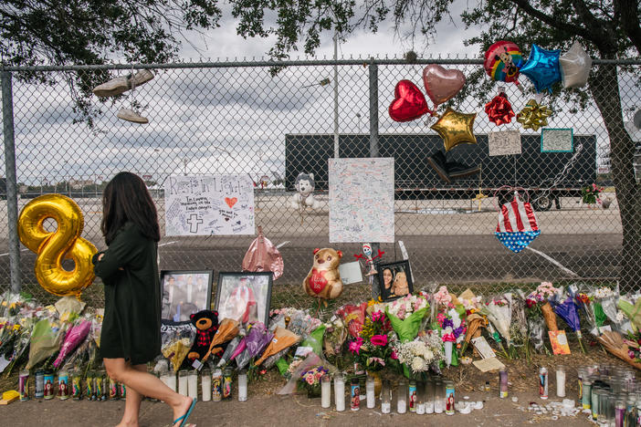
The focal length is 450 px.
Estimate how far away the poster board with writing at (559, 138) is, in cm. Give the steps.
Edges: (540, 140), (573, 140)
Real size ≈ 29.5 cm
Size in the image = 573 - 540 = 33 px
Distance from the camera = focal length * real size / size in the image = 450 * 29.5 / 33 = 402.3 cm
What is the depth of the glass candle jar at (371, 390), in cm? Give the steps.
Edges: (370, 375), (370, 408)
Real size ≈ 22.2 cm
Size in the image = 408 - 375 = 33 px
Distance from the camera = focal length * real size / size in the image = 450 * 22.2 / 33 = 302.7 cm
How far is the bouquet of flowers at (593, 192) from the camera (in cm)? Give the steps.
Edges: (592, 183), (592, 204)
Real size ≈ 21.2 cm
Size in the image = 204 - 183 = 21 px
Distance from the camera = focal length * real size / size in the image = 450 * 21.2 / 21 = 454.3 cm
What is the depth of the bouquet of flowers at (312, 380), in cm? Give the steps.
Edges: (314, 367), (314, 397)
Real size ≈ 21.5 cm
Size in the image = 397 - 367 = 30 px
Distance from the camera = focal length * real size / size in the image = 450 * 21.5 / 30 = 322.5 cm
